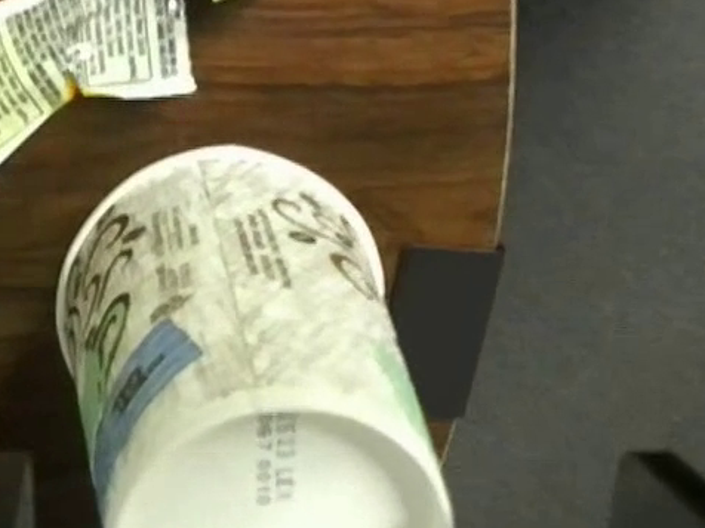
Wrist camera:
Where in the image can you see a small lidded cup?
I'd need a view that shows the small lidded cup, and this one doesn't.

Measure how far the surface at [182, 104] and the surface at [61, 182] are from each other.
approximately 0.04 m

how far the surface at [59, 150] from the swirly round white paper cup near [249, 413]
approximately 0.13 m

